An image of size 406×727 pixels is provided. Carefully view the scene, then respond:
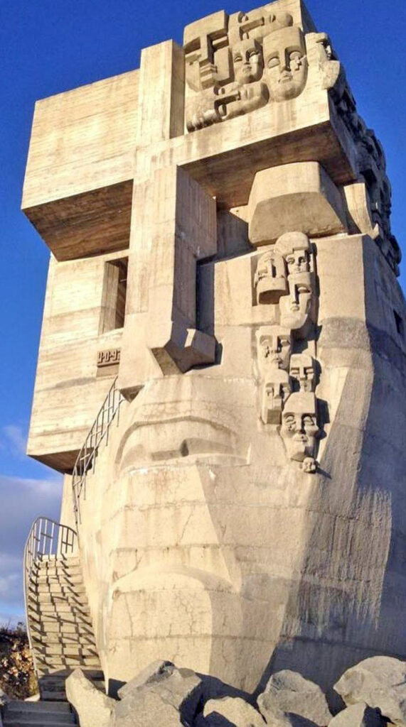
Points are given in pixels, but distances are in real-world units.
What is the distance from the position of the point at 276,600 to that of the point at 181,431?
203cm

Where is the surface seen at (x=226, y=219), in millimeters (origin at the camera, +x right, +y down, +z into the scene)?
(320, -1963, 11125)

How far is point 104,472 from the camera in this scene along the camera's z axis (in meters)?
9.87

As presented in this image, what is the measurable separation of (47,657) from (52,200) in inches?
250

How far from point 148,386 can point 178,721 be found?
404 centimetres

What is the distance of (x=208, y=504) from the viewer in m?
8.38

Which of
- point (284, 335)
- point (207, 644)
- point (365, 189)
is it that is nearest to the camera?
point (207, 644)

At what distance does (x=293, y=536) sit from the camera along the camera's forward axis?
8297mm

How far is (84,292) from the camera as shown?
41.9ft

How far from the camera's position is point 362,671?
7.48 m

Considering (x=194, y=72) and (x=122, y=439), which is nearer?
(x=122, y=439)

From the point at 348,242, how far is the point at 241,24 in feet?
12.8

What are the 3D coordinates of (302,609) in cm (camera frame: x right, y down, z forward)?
(99, 245, 812)

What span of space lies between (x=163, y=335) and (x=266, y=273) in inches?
58.7

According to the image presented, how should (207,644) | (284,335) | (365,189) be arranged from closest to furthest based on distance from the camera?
(207,644) → (284,335) → (365,189)

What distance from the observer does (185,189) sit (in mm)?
10344

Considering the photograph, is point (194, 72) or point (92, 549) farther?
point (194, 72)

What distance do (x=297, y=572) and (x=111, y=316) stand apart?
18.7 feet

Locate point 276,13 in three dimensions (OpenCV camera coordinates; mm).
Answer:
(1030, -4886, 11359)

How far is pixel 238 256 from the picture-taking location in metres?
10.4

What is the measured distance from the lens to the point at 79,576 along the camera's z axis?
10.7 meters

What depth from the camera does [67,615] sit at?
1047 cm
